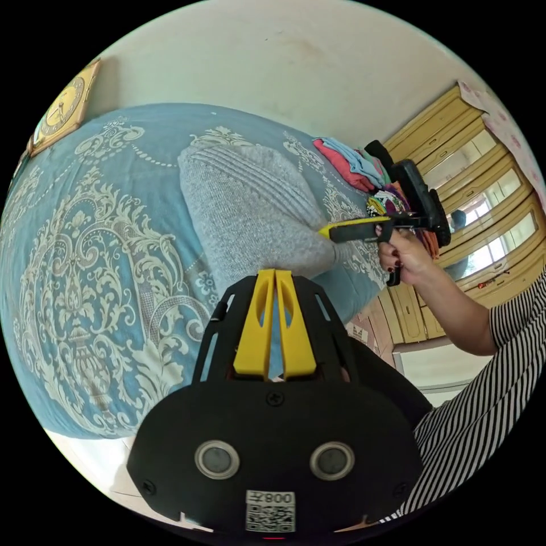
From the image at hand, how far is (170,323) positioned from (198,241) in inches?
5.36

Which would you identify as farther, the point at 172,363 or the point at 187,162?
the point at 187,162

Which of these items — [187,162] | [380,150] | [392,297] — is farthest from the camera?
[392,297]

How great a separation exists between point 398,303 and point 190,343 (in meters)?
1.822

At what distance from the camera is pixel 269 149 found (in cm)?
30.1

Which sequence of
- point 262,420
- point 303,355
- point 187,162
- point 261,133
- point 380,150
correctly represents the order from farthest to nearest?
point 380,150 > point 261,133 > point 187,162 > point 303,355 > point 262,420

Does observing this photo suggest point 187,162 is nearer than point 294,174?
Yes

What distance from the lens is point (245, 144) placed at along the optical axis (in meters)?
0.427

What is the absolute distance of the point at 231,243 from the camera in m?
0.194

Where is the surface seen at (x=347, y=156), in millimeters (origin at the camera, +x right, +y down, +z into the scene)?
(373, -618, 631)

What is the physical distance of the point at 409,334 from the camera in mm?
1265

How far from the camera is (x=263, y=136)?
1.667ft

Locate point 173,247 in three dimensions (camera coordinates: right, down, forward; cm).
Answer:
(-16.1, -4.7, 22.0)

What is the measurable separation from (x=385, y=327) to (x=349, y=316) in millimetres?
1562

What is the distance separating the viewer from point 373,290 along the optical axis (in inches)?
17.24

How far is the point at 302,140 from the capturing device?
2.324ft

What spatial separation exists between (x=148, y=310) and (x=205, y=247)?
11.9 centimetres

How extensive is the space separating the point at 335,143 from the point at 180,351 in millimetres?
1069

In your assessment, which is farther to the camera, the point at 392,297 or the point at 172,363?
the point at 392,297

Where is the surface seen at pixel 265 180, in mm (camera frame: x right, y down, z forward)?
(-17, -170, 252)

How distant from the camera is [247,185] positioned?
0.232 m

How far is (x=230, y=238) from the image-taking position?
7.67 inches

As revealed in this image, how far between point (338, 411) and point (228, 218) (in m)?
0.220
